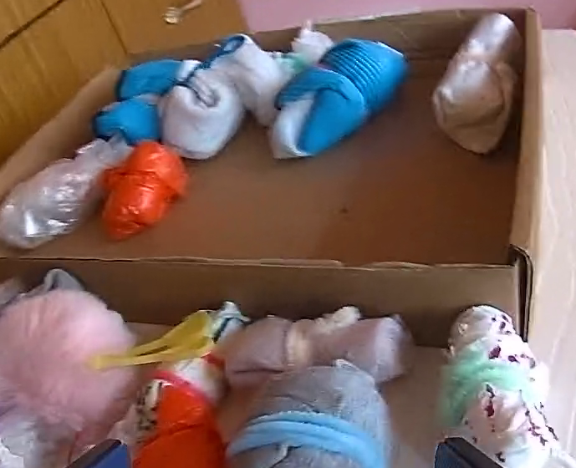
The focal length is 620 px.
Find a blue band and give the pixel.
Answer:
(318, 429)

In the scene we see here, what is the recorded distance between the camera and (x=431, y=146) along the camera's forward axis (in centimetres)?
32.8

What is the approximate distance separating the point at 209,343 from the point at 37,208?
0.18 meters

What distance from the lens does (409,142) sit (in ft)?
1.10

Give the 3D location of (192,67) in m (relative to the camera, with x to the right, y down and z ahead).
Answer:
(-0.059, -0.105, 0.380)

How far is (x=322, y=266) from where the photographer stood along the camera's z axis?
22.1cm

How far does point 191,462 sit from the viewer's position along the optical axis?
0.19 metres

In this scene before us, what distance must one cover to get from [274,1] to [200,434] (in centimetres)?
89.8

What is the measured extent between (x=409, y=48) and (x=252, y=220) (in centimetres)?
16.3

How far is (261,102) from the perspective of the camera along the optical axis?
0.37 meters

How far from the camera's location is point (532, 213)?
0.20 metres

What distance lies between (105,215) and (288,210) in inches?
4.10

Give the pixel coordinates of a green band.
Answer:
(486, 375)

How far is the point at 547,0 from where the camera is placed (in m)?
0.84

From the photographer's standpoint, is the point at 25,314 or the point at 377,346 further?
the point at 25,314

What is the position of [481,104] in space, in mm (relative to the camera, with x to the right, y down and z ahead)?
(97, -66, 300)

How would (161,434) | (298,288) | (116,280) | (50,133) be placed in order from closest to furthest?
(161,434) < (298,288) < (116,280) < (50,133)

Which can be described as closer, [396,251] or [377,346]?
[377,346]

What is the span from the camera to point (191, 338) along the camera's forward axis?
9.11 inches
